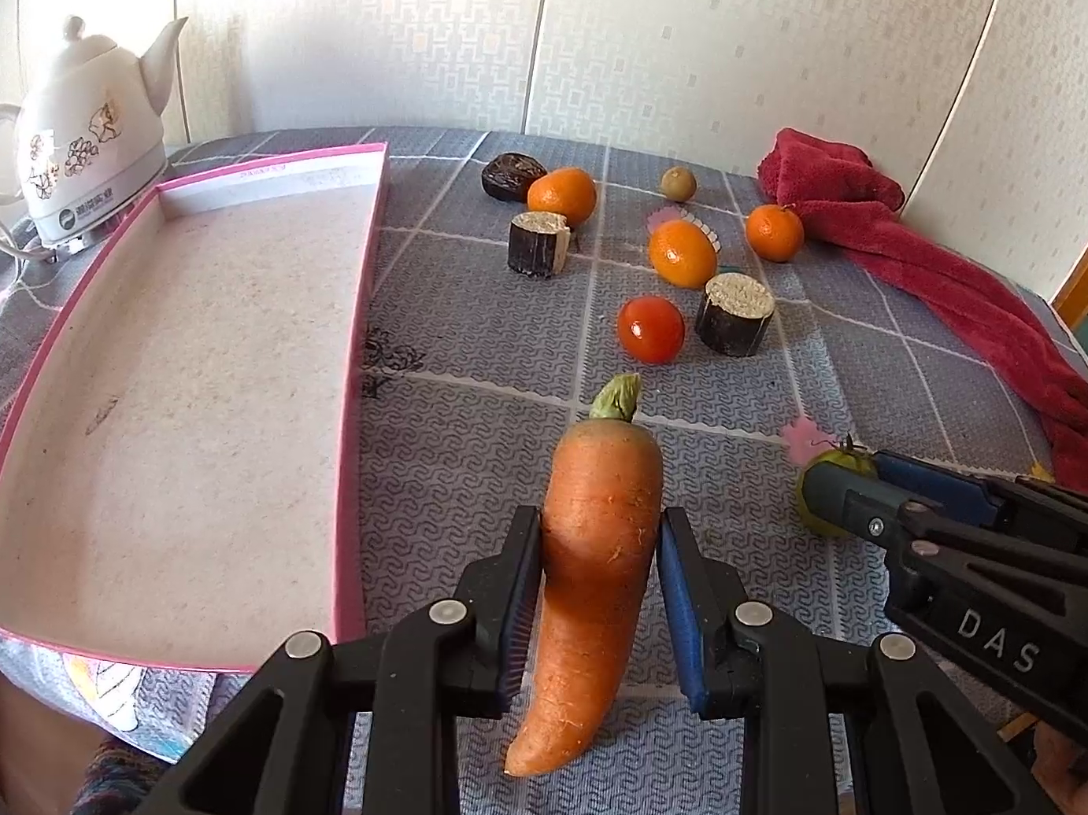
1. With y pointing up, when moving the mouse from the dark fruit at [512, 175] to the orange carrot, is the vertical offset positive or negative?
A. positive
B. negative
B. negative
2. If the camera may only move in a straight line, which of the orange carrot or the dark fruit at [512, 175] is the longer trip to bump?
A. the orange carrot
B. the dark fruit
B. the dark fruit
